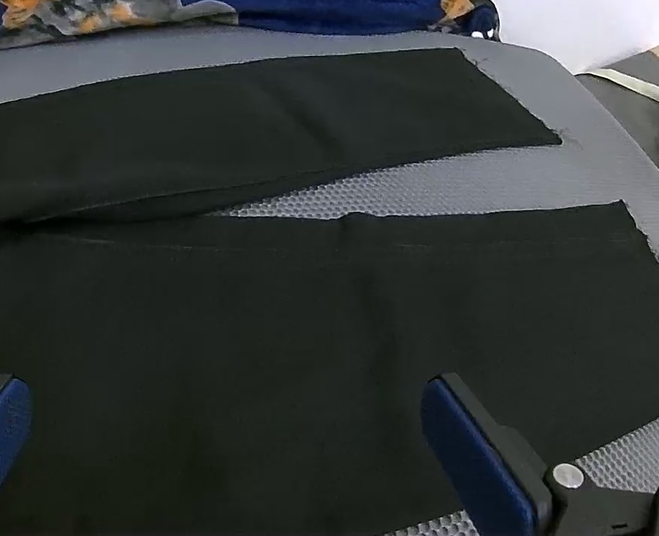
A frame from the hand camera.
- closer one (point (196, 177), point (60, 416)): Point (60, 416)
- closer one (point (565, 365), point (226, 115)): Point (565, 365)
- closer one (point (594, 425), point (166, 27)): Point (594, 425)
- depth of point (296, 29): 497 millimetres
